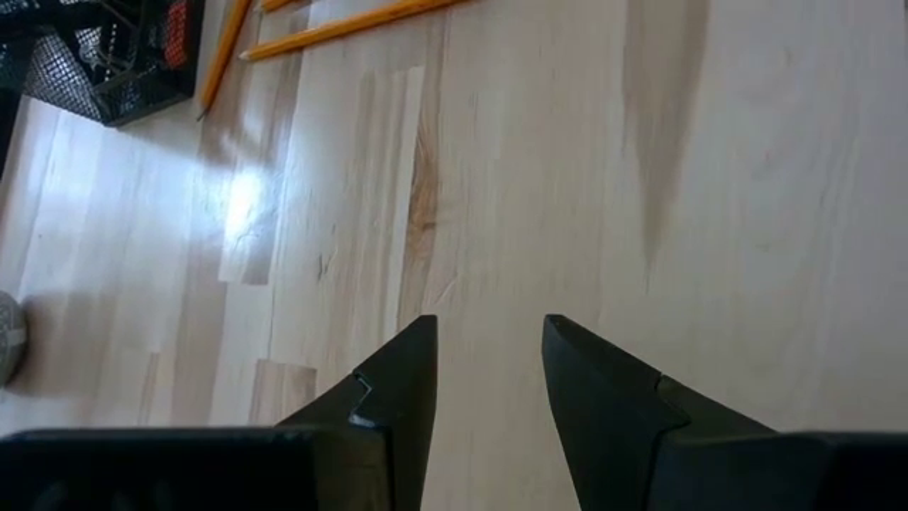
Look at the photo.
end effector lateral offset to the pencil located at [288, 41]: 11 centimetres left
remaining stroke from the fingertips to the pencil located at [288, 41]: 20 centimetres
Wrist camera up/down from the tool axis toward the pencil located at [288, 41]: Up
